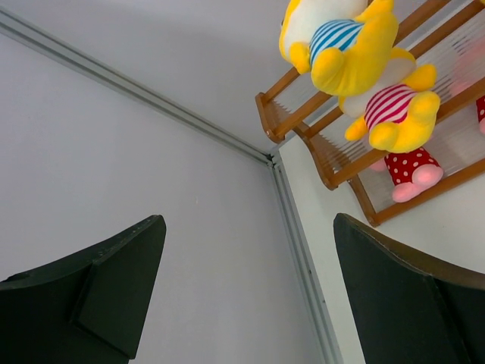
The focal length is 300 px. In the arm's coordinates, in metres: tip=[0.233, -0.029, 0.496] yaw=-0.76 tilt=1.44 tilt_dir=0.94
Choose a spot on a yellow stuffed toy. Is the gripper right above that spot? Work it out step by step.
Yellow stuffed toy: pixel (339, 39)
Where the gripper would land: (480, 305)
Offset right in the picture ≈ 0.024 m (measured parallel to the ground, though from here the point appears left of the landing spot)
Offset up in the picture ≈ 0.232 m
Picture right, in the arm's axes = (cos(yaw), sin(yaw)) = (cos(-0.76), sin(-0.76)) = (0.725, -0.689)
Picture up, in the arm's axes = (-sin(yaw), cos(yaw)) = (0.689, 0.725)
Move = offset right × picture right + offset up × picture up = 0.024 × (0.725, -0.689) + 0.232 × (0.689, 0.725) = (0.177, 0.152) m
Goal = tip + move = (0.233, -0.029) + (0.177, 0.152) = (0.410, 0.123) m
Distance to move = √(0.177² + 0.152²) = 0.233 m
Lined up (within 0.02 m)? 0.233 ≥ 0.02, so no
